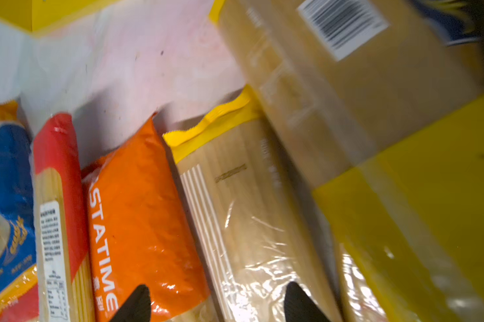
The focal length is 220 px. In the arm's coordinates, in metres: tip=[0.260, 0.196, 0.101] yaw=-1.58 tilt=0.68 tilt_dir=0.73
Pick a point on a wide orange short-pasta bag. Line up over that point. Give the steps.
Wide orange short-pasta bag: at (141, 238)
Spot straight below the gripper: (255, 250)
Gap right in the image ≈ -0.089 m
Gap up in the image ≈ -0.001 m
Image right, in the arm's axes = (cos(yaw), sin(yaw)) = (cos(-1.58), sin(-1.58)) = (-0.009, -1.000)
Image up, in the arm's axes = (-sin(yaw), cos(yaw)) = (1.000, -0.009)
Move = gap right × image right + gap up × image up = -0.089 × (-0.009, -1.000) + (-0.001) × (1.000, -0.009) = (0.000, 0.089) m
Target = tip + move = (0.260, 0.196) + (0.000, 0.089) = (0.260, 0.285) m
Distance to move = √(0.000² + 0.089²) = 0.089 m
Lined up before the move (within 0.02 m)? 0.089 ≥ 0.02, so no
